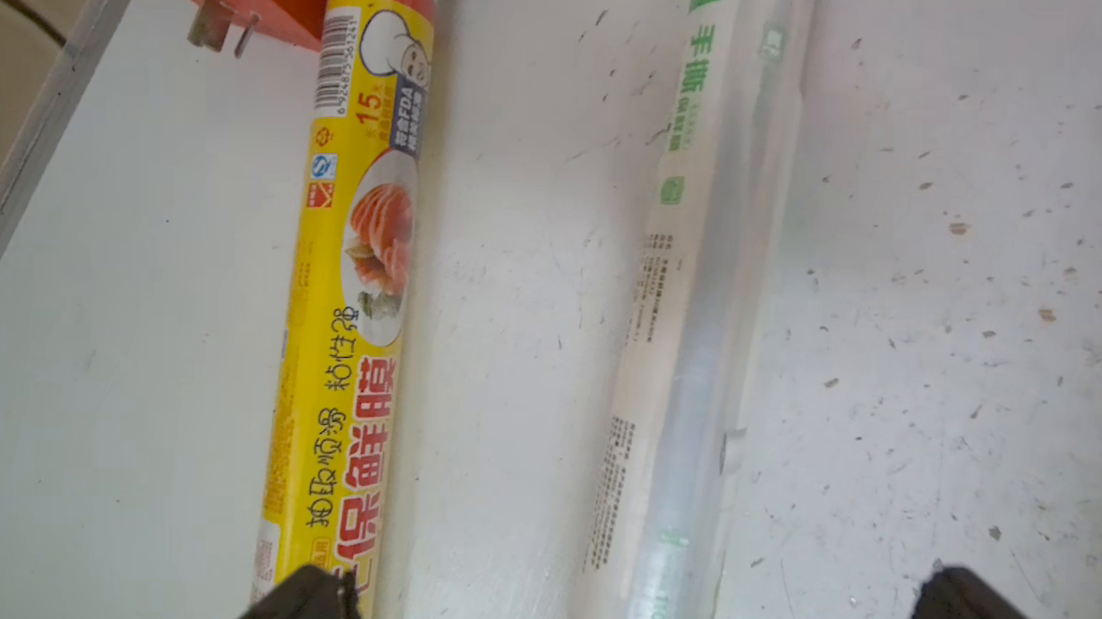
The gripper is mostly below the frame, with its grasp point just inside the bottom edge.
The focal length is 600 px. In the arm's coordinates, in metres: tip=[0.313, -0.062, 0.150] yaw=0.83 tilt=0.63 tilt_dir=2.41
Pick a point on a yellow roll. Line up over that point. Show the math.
Yellow roll: pixel (352, 282)
Where the gripper would land: (637, 478)
Error right in the picture: about -0.100 m
Error up in the picture: about 0.062 m
Picture right, in the arm's axes = (cos(yaw), sin(yaw)) = (cos(0.83), sin(0.83)) = (0.675, 0.738)
Picture up, in the arm's axes = (-sin(yaw), cos(yaw)) = (-0.738, 0.675)
Move = error right * picture right + error up * picture up = -0.100 * (0.675, 0.738) + 0.062 * (-0.738, 0.675) = (-0.113, -0.032) m
Goal = tip + move = (0.313, -0.062) + (-0.113, -0.032) = (0.200, -0.094) m
Distance to move = sqrt((-0.113)^2 + (-0.032)^2) = 0.117 m
Already lined up (within 0.02 m)? 0.117 >= 0.02, so no
